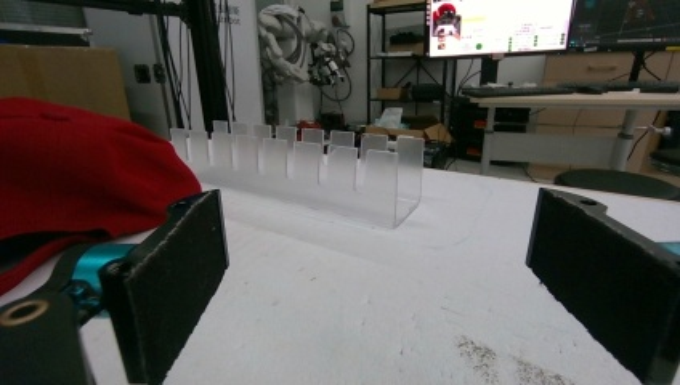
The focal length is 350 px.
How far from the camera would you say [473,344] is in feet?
0.57

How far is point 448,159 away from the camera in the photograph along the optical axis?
2633 millimetres

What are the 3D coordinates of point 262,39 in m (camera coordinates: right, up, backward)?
(-0.613, 1.211, -2.756)

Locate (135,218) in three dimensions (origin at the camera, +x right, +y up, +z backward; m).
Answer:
(-0.172, -0.023, -0.292)

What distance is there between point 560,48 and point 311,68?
2.12 m

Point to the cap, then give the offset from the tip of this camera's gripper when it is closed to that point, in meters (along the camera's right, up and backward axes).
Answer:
[71, 169], offset (-0.207, 0.023, -0.144)

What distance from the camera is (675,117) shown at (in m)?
1.59

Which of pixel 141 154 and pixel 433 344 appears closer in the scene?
pixel 433 344

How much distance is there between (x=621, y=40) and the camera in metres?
1.43

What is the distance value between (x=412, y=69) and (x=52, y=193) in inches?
129.82

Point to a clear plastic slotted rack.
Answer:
(311, 166)

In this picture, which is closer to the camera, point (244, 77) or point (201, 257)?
point (201, 257)

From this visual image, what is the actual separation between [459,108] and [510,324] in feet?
8.76

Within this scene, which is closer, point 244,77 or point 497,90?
point 497,90

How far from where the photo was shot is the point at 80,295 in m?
0.06

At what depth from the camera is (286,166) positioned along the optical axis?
34.1 centimetres

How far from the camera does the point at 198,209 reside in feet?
0.28

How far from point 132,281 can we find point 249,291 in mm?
170

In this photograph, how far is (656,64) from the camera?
195.3cm
